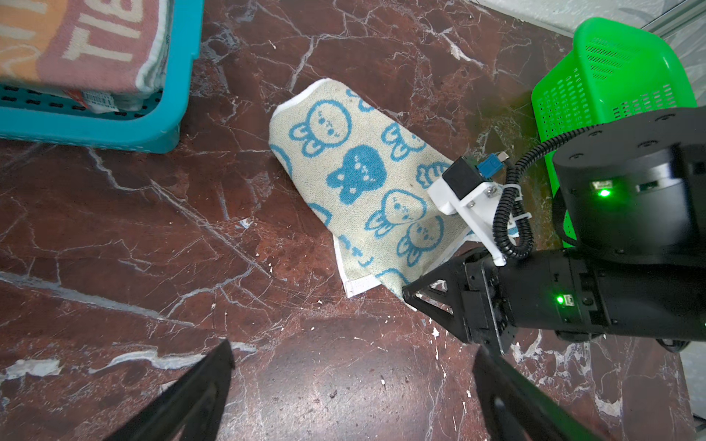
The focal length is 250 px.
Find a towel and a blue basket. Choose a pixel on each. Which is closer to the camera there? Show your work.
Towel: pixel (361, 167), depth ≈ 28.5 cm
Blue basket: pixel (86, 127), depth ≈ 13.8 cm
Comparison: 13.8 < 28.5
Closer to the camera: blue basket
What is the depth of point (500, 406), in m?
0.079
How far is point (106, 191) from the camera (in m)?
0.224
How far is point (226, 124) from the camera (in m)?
0.265
